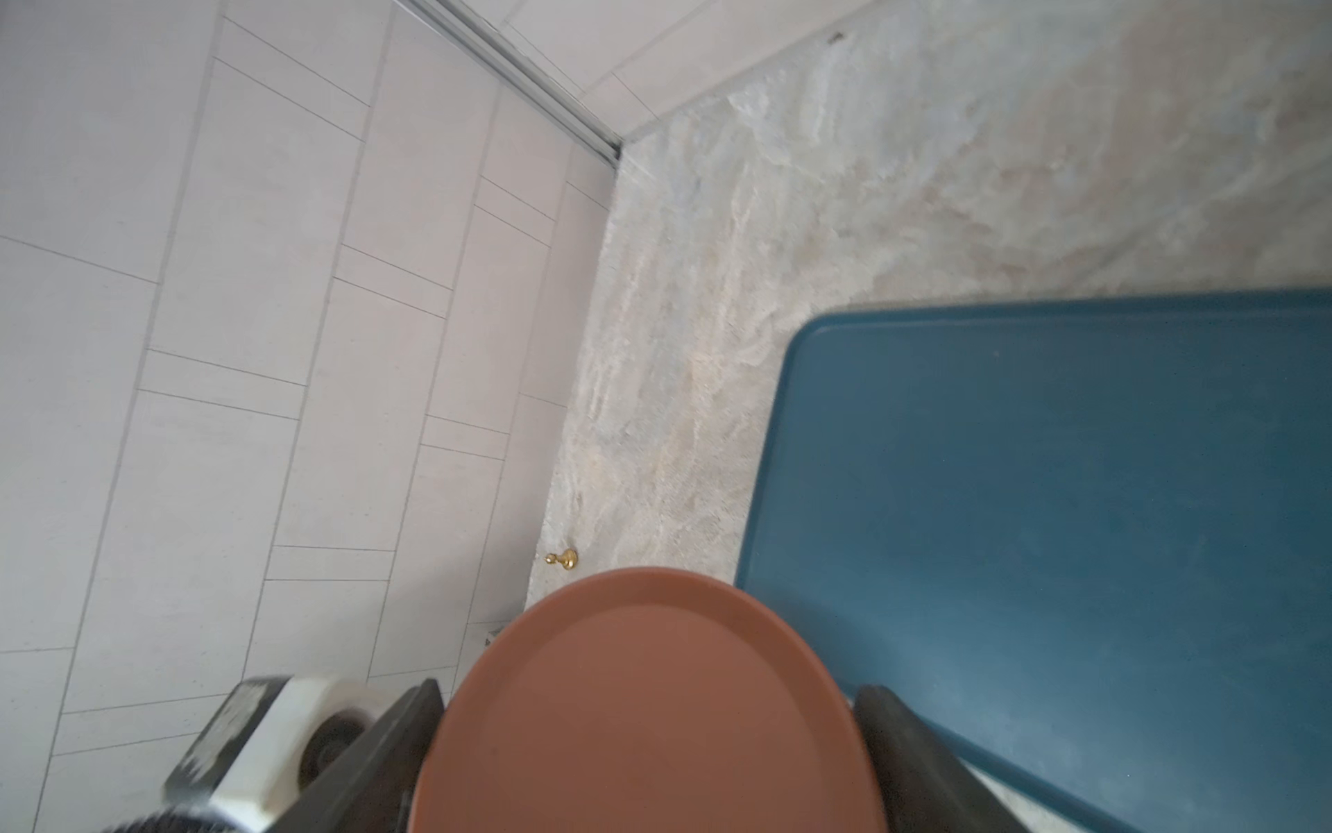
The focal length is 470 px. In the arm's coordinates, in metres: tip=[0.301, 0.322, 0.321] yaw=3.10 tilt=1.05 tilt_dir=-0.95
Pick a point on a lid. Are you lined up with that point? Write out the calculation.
Lid: pixel (650, 706)
Where the gripper would land, going straight down: (648, 709)
Gap right in the image ≈ 0.008 m
Gap up in the image ≈ 0.002 m
Image right, in the arm's axes = (cos(yaw), sin(yaw)) = (cos(3.10), sin(3.10)) = (-0.999, 0.042)
Image up, in the arm's axes = (-sin(yaw), cos(yaw)) = (-0.042, -0.999)
Move = gap right × image right + gap up × image up = 0.008 × (-0.999, 0.042) + 0.002 × (-0.042, -0.999) = (-0.008, -0.002) m
Goal = tip + move = (0.301, 0.322) + (-0.008, -0.002) = (0.293, 0.320) m
Length of the move = √((-0.008)² + (-0.002)²) = 0.008 m
Lined up (within 0.02 m)? 0.008 < 0.02, so yes
